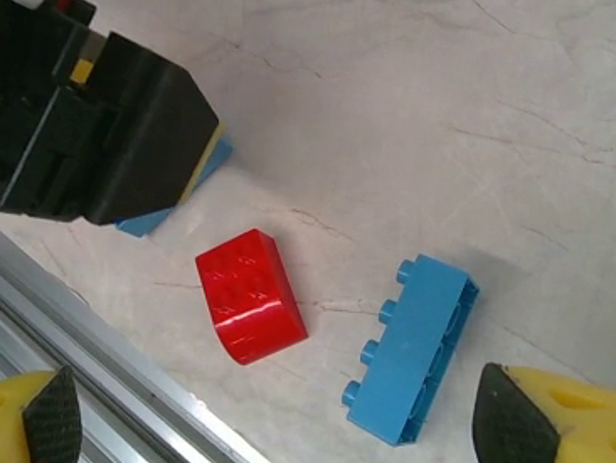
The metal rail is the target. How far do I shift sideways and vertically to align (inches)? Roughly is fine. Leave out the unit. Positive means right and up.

-2, -6

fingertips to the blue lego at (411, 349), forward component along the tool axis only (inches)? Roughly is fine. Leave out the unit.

4

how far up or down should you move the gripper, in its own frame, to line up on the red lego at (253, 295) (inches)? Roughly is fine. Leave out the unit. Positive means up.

-4

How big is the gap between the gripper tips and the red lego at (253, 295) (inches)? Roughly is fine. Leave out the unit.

7

